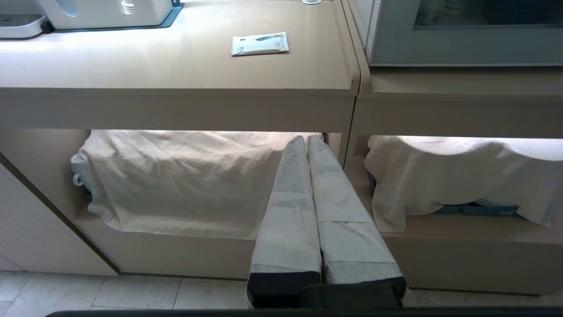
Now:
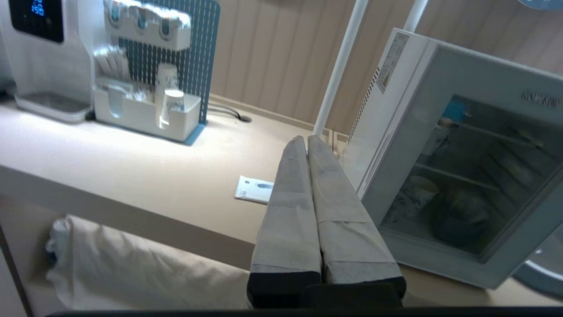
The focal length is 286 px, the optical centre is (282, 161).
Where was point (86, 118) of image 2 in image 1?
[42, 28]
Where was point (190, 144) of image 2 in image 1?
[168, 26]
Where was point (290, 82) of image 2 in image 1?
out of view
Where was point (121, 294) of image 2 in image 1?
[162, 208]
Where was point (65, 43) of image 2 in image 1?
out of view
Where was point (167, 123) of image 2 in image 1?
[132, 5]
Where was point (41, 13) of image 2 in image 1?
out of view
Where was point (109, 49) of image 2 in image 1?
out of view
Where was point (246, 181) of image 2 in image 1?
[241, 39]
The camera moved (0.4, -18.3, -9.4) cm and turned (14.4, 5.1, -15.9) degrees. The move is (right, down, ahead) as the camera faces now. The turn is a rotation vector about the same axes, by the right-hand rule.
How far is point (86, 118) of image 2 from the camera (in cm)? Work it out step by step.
Match in image 1: (42, 28)
Lens distortion: small
Corrected for the turn = (42, 28) rotated by (-14.4, -5.1, 15.9) degrees = (61, 41)
Parallax in y = 41 − 118 = -77 px
Pixels from centre = 41 − 161 = -120 px
Depth = (focal length × move down − pixels from centre × move ahead) ÷ parallax = (286 × (-18.3) − (-120) × (-9.4)) ÷ (-77) = (-5233.8 − 1128) ÷ (-77) = -6361.8 ÷ (-77) = 82.6 cm
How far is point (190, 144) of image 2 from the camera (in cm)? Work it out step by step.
Match in image 1: (168, 26)
Lens distortion: small
Corrected for the turn = (168, 26) rotated by (-14.4, -5.1, 15.9) degrees = (180, 75)
Parallax in y = 75 − 144 = -69 px
Pixels from centre = 75 − 161 = -86 px
Depth = (focal length × move down − pixels from centre × move ahead) ÷ parallax = (286 × (-18.3) − (-86) × (-9.4)) ÷ (-69) = (-5233.8 − 808.4) ÷ (-69) = -6042.2 ÷ (-69) = 87.6 cm
